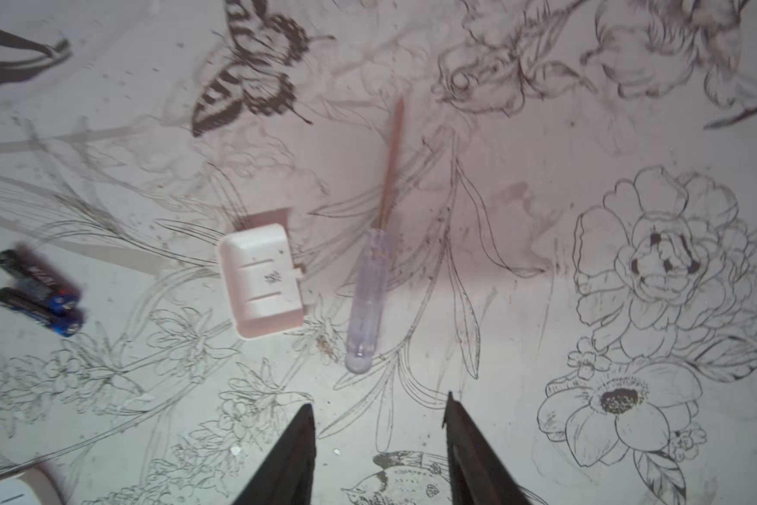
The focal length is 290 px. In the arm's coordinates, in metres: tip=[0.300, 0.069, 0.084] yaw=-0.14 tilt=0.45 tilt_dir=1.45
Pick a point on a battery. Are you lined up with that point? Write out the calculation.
Battery: pixel (36, 280)
Going straight down, the gripper lands at: (378, 342)
Offset right in the picture ≈ -0.185 m
Offset up in the picture ≈ 0.036 m
Picture right, in the arm's axes = (cos(yaw), sin(yaw)) = (cos(-0.14), sin(-0.14)) = (0.990, -0.140)
Picture up, in the arm's axes = (-sin(yaw), cos(yaw)) = (0.140, 0.990)
Move = offset right * picture right + offset up * picture up = -0.185 * (0.990, -0.140) + 0.036 * (0.140, 0.990) = (-0.178, 0.062) m
Target = tip + move = (0.300, 0.069) + (-0.178, 0.062) = (0.122, 0.131) m
Length of the move = sqrt((-0.178)^2 + 0.062^2) = 0.188 m
Lined up (within 0.02 m)? 0.188 >= 0.02, so no
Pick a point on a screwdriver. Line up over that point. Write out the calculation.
Screwdriver: pixel (374, 261)
Going straight down, the gripper lands at: (378, 342)
Offset right in the picture ≈ -0.002 m
Offset up in the picture ≈ 0.044 m
Picture right, in the arm's axes = (cos(yaw), sin(yaw)) = (cos(-0.14), sin(-0.14)) = (0.990, -0.140)
Picture up, in the arm's axes = (-sin(yaw), cos(yaw)) = (0.140, 0.990)
Move = offset right * picture right + offset up * picture up = -0.002 * (0.990, -0.140) + 0.044 * (0.140, 0.990) = (0.004, 0.044) m
Target = tip + move = (0.300, 0.069) + (0.004, 0.044) = (0.304, 0.113) m
Length of the move = sqrt(0.004^2 + 0.044^2) = 0.044 m
Lined up already (within 0.02 m)? 0.044 >= 0.02, so no
